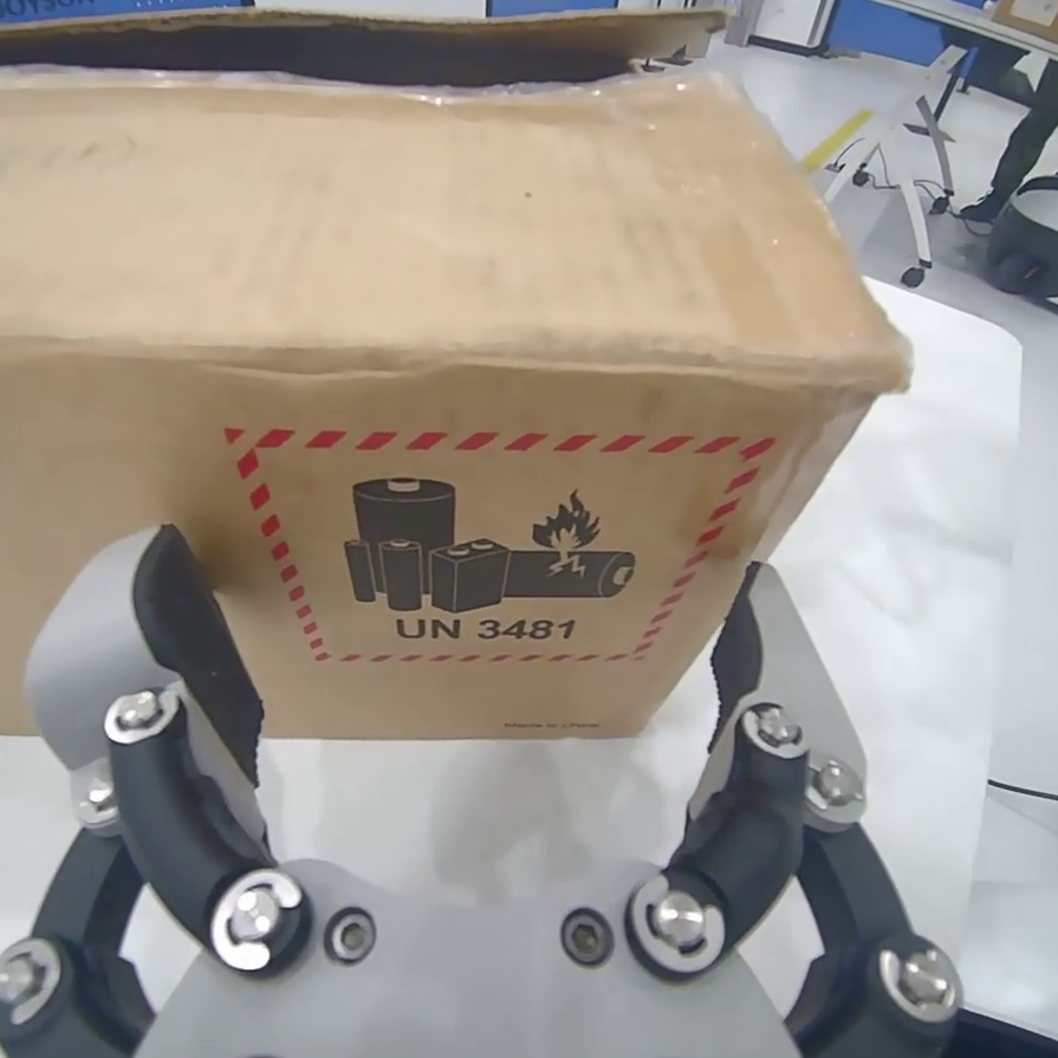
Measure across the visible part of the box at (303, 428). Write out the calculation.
Actual span ≈ 21.9 cm
Edge pixels: (302, 15), (304, 735)
Span in the image = √((304 − 302)² + (735 − 15)²) = 720 px
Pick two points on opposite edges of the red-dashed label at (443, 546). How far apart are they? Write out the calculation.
Actual span ≈ 9.5 cm
Edge pixels: (266, 545), (713, 550)
Span in the image = √((713 − 266)² + (550 − 545)²) = 447 px
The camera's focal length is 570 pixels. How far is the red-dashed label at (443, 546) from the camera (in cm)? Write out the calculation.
Depth = focal length × actual span / span in the image = 570 × 9.5 / 447 = 12.1 cm
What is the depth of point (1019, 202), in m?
1.830
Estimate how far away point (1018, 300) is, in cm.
184.9
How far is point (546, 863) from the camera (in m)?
0.180
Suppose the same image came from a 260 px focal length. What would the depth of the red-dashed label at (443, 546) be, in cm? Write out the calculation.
Depth = focal length × actual span / span in the image = 260 × 9.5 / 447 = 5.5 cm
